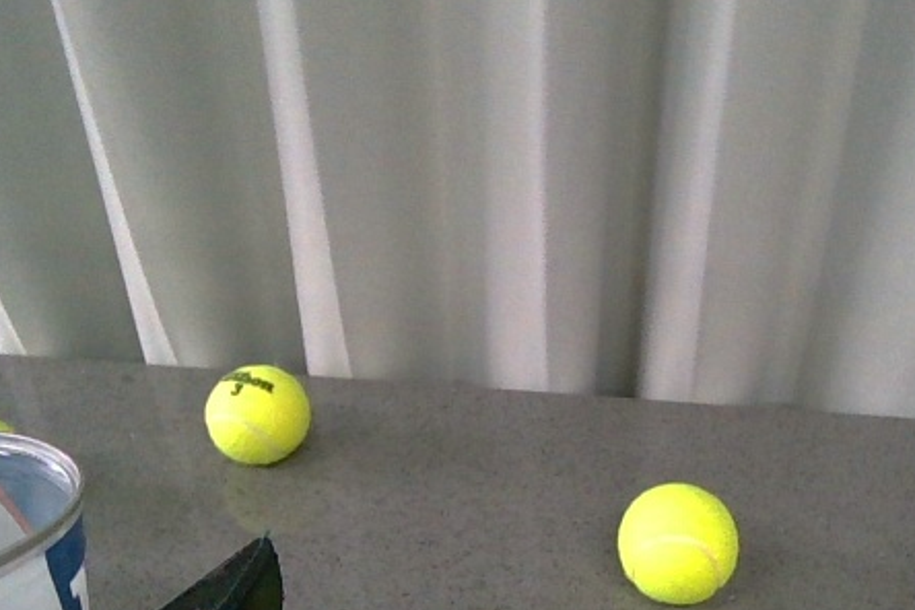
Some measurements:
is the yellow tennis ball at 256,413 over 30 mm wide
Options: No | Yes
Yes
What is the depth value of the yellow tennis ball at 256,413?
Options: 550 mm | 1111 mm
550 mm
